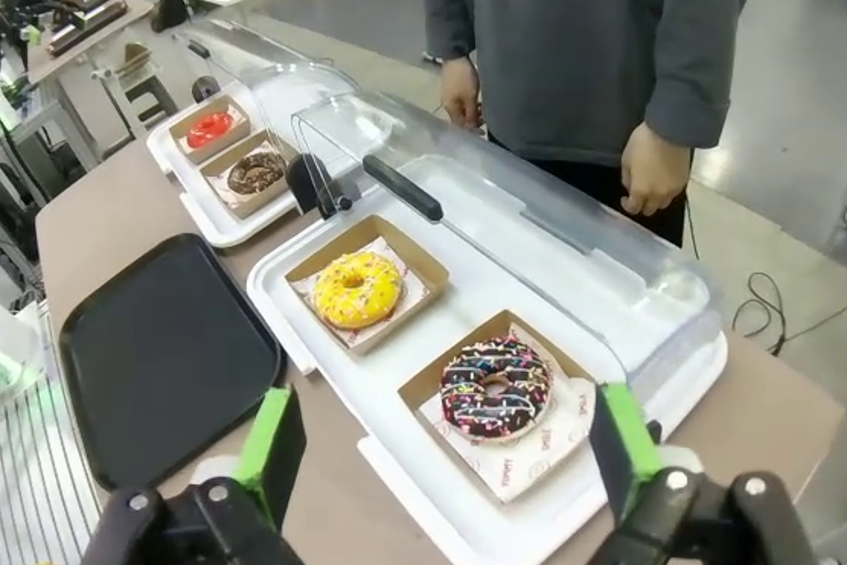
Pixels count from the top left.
Q: Determine whether the sprinkled chocolate donut @ (480, 413) is wider than 2 inches.
A: Yes.
Q: i need the depth for the black tray
[inches]
A: The camera is separated from the black tray by 23.3 inches.
Q: Which is farther from the spot the photo was taken from, the sprinkled chocolate donut @ (480, 413) or the yellow donut @ (358, 288)?
A: Ranking the sprinkled chocolate donut @ (480, 413) and the yellow donut @ (358, 288) by depth, the farther comes out as the yellow donut.
Q: Determine the physical width of the yellow donut @ (358, 288). [inches]
A: The true width of the yellow donut @ (358, 288) is 3.7 inches.
